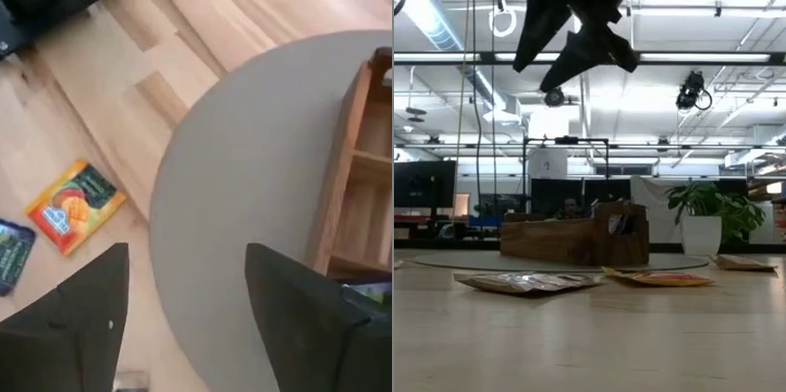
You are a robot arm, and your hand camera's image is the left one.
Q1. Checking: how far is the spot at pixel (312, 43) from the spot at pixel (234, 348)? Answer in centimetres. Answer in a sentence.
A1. Measured in 3D, the distance from the spot at pixel (312, 43) to the spot at pixel (234, 348) is 29.4 cm.

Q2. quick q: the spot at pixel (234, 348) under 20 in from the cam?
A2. Yes.

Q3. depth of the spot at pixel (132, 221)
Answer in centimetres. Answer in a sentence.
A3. In this image, the depth of the spot at pixel (132, 221) is roughly 31.0 cm.

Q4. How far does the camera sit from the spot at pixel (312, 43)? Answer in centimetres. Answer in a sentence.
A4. The range from the camera to the spot at pixel (312, 43) is 36.1 cm.

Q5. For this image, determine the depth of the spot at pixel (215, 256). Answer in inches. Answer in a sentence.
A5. From the viewpoint of this photo, the spot at pixel (215, 256) is 11.7 in away.

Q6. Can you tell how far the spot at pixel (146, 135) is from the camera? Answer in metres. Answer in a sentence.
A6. The camera is separated from the spot at pixel (146, 135) by 0.338 m.

